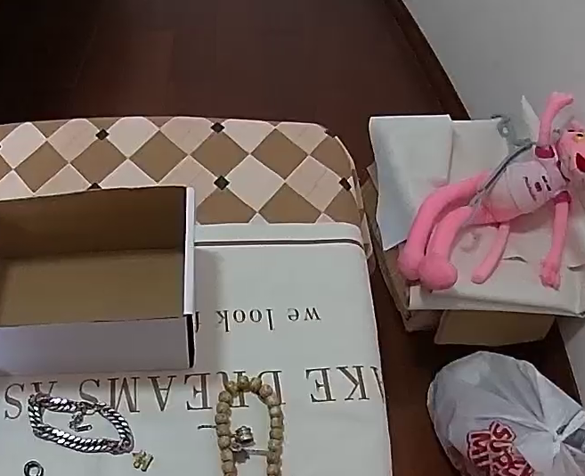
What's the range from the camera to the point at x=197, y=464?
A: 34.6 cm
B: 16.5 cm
A
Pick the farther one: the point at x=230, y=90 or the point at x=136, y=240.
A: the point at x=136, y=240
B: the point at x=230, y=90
B
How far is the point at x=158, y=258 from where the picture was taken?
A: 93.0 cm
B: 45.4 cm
B
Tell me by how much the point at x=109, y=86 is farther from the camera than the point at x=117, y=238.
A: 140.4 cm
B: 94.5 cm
B
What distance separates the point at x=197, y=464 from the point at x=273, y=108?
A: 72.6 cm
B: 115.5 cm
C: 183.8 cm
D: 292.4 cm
B
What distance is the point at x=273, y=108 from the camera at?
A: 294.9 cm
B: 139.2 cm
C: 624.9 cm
B
